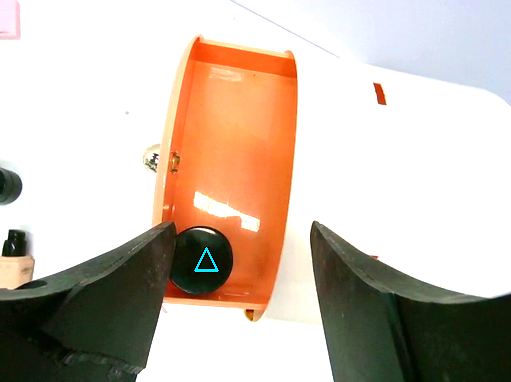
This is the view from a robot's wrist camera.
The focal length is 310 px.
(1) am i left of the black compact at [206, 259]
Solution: Nope
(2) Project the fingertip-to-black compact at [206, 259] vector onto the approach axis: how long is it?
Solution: 11 millimeters
